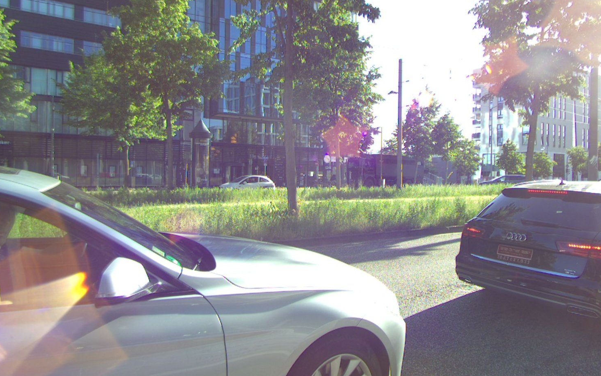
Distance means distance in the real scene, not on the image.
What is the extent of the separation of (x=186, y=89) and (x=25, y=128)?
26550 millimetres

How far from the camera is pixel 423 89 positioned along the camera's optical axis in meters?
44.1

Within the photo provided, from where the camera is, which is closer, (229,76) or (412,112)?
(229,76)

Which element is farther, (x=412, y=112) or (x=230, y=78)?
(x=412, y=112)

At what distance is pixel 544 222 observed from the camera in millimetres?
4209

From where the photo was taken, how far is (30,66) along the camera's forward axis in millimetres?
36308

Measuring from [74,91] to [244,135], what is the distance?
23830mm

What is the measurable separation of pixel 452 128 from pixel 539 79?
1561 centimetres

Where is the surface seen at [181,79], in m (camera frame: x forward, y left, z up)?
(19.77, 6.01, 5.26)

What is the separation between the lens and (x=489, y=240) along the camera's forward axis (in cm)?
445

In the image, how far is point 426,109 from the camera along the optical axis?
142 feet

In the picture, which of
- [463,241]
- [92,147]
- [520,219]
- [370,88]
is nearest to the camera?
[520,219]

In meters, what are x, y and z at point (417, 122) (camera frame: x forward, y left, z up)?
(44.61, -12.80, 6.96)

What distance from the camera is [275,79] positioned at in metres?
8.78

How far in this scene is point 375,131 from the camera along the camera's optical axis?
126ft

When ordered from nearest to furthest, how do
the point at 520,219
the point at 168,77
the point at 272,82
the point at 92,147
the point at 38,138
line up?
1. the point at 520,219
2. the point at 272,82
3. the point at 168,77
4. the point at 38,138
5. the point at 92,147

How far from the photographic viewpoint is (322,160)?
54.5 metres

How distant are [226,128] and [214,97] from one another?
3703 cm

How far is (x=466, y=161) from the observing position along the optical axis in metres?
48.9

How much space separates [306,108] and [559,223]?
17.6m

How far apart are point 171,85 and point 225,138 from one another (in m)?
39.6

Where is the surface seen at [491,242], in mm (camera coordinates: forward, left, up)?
(4588, -2124, -581)

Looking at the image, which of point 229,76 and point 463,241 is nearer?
point 463,241
